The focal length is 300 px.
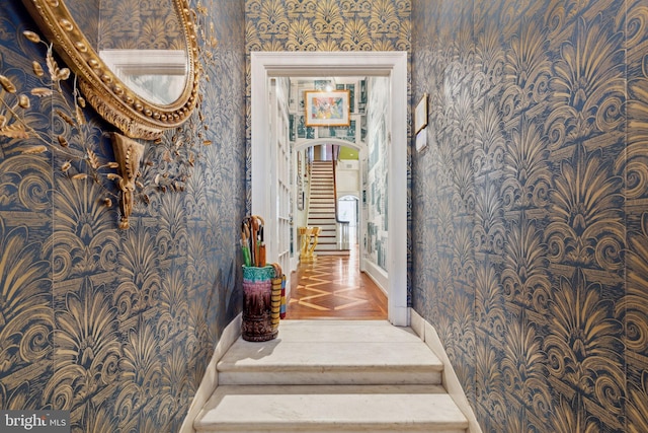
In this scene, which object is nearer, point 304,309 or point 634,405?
point 634,405

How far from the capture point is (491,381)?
1082mm

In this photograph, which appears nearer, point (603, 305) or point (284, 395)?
point (603, 305)

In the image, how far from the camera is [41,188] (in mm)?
587

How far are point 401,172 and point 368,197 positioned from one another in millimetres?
2676

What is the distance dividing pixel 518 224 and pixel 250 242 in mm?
1445

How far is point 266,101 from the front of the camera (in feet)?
7.38

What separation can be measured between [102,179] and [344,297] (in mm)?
2664

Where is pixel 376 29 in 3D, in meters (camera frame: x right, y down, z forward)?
(0.38, -1.37, 2.18)

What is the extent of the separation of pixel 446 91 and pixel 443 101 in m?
0.05

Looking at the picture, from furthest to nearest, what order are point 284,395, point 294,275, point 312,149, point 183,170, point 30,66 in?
point 312,149 > point 294,275 > point 284,395 > point 183,170 > point 30,66

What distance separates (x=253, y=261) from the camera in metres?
1.87

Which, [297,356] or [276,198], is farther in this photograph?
[276,198]

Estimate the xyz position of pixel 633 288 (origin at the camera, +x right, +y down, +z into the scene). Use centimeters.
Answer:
(60, 14, 57)

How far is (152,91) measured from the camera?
0.96m

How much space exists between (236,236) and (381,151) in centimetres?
238

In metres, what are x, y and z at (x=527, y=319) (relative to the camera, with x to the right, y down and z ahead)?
(0.60, 0.30, 0.87)

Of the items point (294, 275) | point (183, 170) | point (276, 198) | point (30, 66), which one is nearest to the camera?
point (30, 66)

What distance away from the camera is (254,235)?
1872 mm

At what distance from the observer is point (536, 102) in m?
0.84

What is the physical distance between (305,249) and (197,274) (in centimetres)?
552

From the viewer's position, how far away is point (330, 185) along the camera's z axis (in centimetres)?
1107

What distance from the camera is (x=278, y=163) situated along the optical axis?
3057 mm
